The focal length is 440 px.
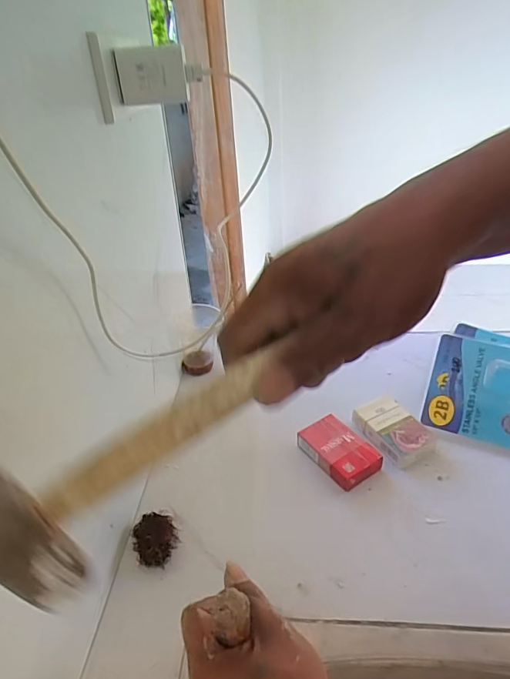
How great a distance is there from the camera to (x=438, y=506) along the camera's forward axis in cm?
46.5

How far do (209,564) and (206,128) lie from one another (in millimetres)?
1151

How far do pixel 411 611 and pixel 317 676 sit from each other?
0.14 metres

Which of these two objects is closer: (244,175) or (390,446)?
(390,446)

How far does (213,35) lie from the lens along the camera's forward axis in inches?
41.97

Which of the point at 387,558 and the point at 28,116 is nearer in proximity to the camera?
the point at 387,558

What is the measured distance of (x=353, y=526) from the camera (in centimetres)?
45.3

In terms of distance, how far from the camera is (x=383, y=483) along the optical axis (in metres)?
0.49

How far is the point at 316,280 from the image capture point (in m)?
0.20

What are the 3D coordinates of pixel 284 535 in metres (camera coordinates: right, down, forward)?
(0.031, 0.203, 0.451)

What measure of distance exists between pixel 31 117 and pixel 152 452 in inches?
18.34

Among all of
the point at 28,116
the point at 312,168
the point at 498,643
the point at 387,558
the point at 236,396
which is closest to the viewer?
the point at 236,396

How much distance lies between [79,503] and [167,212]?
50.8cm

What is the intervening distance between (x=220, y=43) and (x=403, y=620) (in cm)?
121.5

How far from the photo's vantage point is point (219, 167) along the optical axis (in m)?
1.31

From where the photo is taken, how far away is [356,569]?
415 millimetres

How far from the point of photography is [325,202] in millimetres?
1295

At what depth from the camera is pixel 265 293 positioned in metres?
0.22

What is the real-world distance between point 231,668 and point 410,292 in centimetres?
26.2

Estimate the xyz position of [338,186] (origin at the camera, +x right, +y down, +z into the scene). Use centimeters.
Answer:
(23.9, -43.8, 124.9)

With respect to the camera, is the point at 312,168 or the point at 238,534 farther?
the point at 312,168

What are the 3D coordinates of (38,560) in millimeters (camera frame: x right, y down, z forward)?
(-82, 84, 166)

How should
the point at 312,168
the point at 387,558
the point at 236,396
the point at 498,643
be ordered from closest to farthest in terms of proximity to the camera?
the point at 236,396
the point at 498,643
the point at 387,558
the point at 312,168
